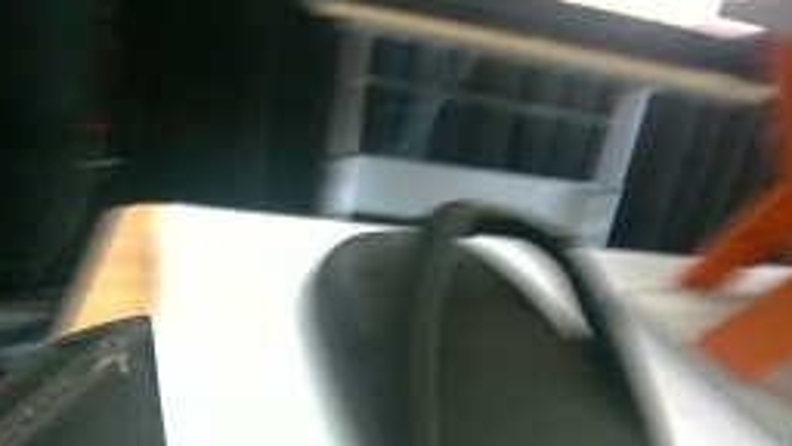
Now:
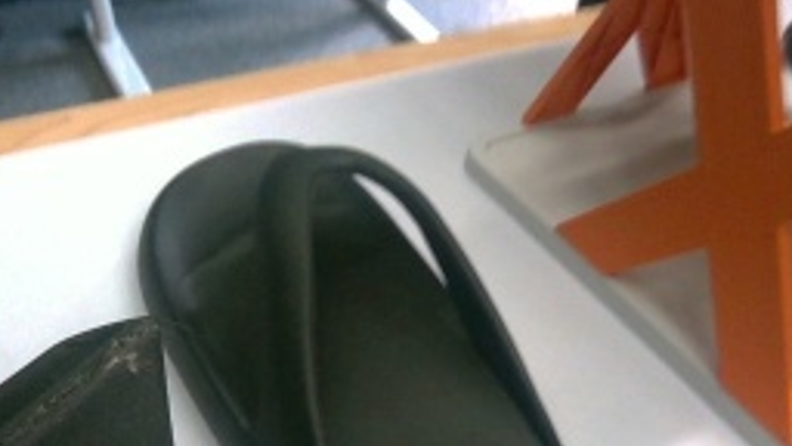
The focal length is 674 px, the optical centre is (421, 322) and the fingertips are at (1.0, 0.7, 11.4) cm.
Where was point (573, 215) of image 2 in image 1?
[715, 323]
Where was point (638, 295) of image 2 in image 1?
[772, 397]
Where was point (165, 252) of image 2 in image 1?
[338, 271]
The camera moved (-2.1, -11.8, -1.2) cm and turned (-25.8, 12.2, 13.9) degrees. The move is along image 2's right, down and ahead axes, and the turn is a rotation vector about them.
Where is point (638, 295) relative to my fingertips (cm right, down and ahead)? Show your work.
In image 1: (772, 397)
Lens distortion: small
With the camera's turn undone = (772, 397) rotated by (25.8, -12.2, -13.9) degrees = (595, 21)
Disparity in y = 21 − 295 = -274 px
Pixels from centre = 21 − 322 = -301 px
Depth = (focal length × move down − pixels from centre × move ahead) ÷ disparity = (674 × (-11.8) − (-301) × (-1.2)) ÷ (-274) = (-7953.2 − 361.2) ÷ (-274) = -8314.4 ÷ (-274) = 30.3 cm
Right of the camera = (x − centre x) × depth ÷ focal length = (638 − 421) × 30.3 ÷ 674 = 9.8 cm
Down from the camera = (y − centre y) × depth ÷ focal length = (295 − 322) × 30.3 ÷ 674 = -1.2 cm
Offset = (right, down, depth) − fingertips = (9.8, -1.2, 30.3) − (1.0, 0.7, 11.4) = (8.8, -1.9, 18.9) cm
Between the fingers? no
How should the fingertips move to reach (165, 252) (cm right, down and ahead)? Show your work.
In image 1: (338, 271)
Lens distortion: small
With the camera's turn undone = (338, 271) rotated by (25.8, -12.2, -13.9) degrees = (106, -32)
Disparity in y = -32 − 252 = -284 px
Pixels from centre = -32 − 322 = -354 px
Depth = (focal length × move down − pixels from centre × move ahead) ÷ disparity = (674 × (-11.8) − (-354) × (-1.2)) ÷ (-284) = (-7953.2 − 424.8) ÷ (-284) = -8378 ÷ (-284) = 29.5 cm
Right of the camera = (x − centre x) × depth ÷ focal length = (165 − 421) × 29.5 ÷ 674 = -11.2 cm
Down from the camera = (y − centre y) × depth ÷ focal length = (252 − 322) × 29.5 ÷ 674 = -3.1 cm
Offset = (right, down, depth) − fingertips = (-11.2, -3.1, 29.5) − (1.0, 0.7, 11.4) = (-12.2, -3.8, 18.1) cm
Between the fingers? no
